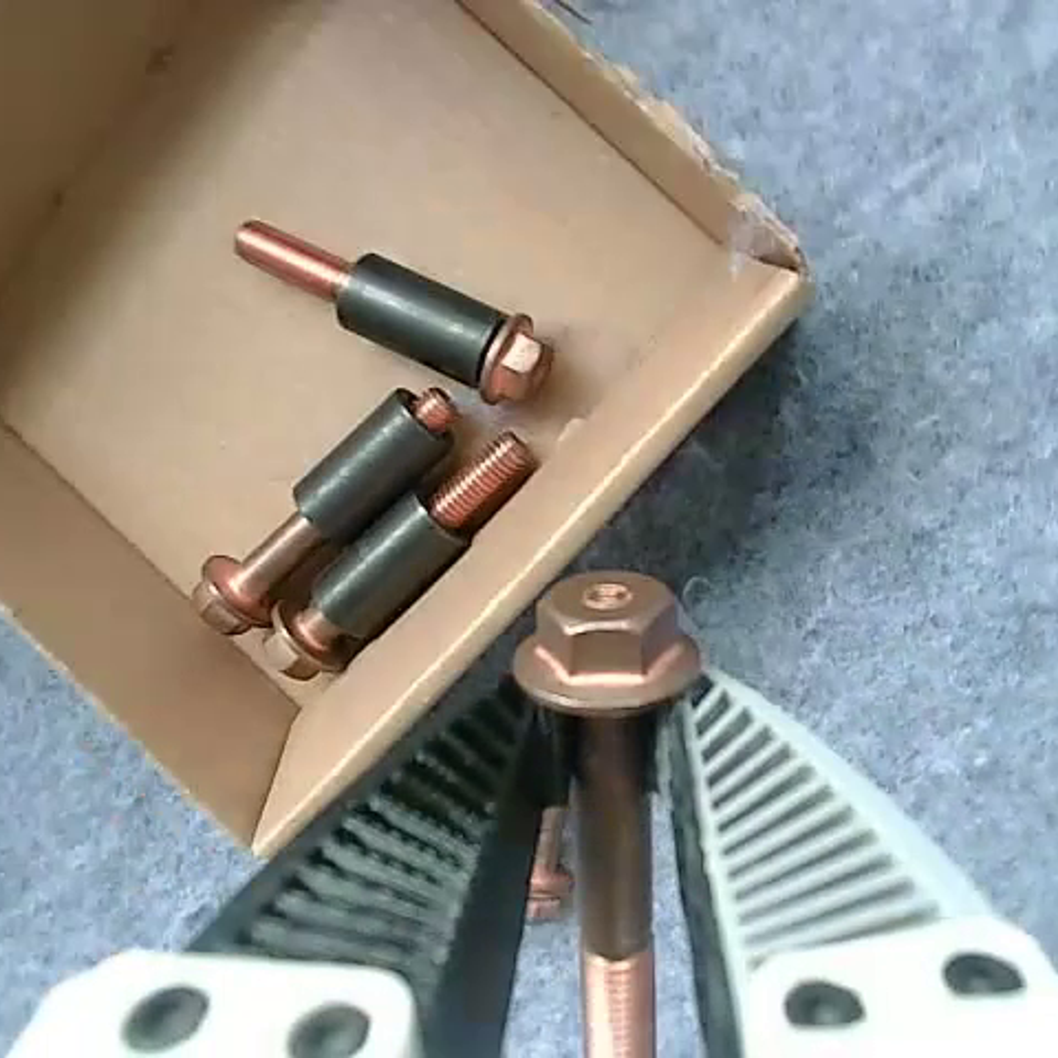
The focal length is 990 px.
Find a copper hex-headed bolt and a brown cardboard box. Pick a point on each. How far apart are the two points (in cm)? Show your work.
Copper hex-headed bolt: at (486, 347), depth ≈ 20.7 cm
Brown cardboard box: at (137, 391), depth ≈ 23.8 cm
Gap in the image plane ≈ 8.7 cm
Depth gap = 23.8 − 20.7 = 3.1 cm
Total distance = √(gap in the image plane² + depth gap²) = √(8.7² + 3.1²) = 9.2 cm
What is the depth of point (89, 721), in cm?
25.1
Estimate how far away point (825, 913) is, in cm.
8.6
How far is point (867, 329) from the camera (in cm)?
21.4
